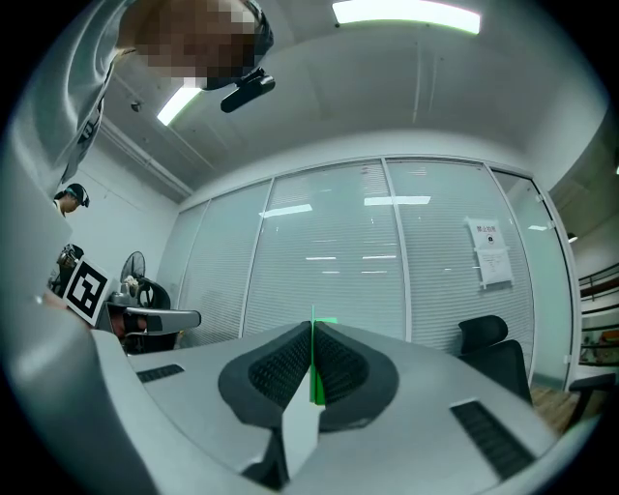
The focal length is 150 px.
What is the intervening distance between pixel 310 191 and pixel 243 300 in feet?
3.838

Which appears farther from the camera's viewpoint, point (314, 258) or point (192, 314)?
point (314, 258)

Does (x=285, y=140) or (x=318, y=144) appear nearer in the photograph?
(x=318, y=144)

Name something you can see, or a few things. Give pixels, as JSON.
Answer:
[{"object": "package", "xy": [311, 392]}]

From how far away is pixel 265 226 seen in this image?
137.9cm

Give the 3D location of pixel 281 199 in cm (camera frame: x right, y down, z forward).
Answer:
(-29.4, -49.5, 145.1)

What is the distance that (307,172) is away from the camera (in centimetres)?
149.5

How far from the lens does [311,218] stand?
123.3cm

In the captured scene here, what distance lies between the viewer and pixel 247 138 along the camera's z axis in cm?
239.0

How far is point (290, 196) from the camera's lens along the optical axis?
1425 millimetres

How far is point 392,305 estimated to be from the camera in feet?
2.582

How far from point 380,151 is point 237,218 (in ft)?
5.833

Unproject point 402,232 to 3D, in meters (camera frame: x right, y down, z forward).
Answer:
(0.648, -0.106, 0.923)

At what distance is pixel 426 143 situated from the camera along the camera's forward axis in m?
1.185

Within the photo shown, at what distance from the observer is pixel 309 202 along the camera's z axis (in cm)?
130.8

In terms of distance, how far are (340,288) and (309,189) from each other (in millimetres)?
986

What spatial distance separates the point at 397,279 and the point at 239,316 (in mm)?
1256

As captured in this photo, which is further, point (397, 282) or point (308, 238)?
point (308, 238)
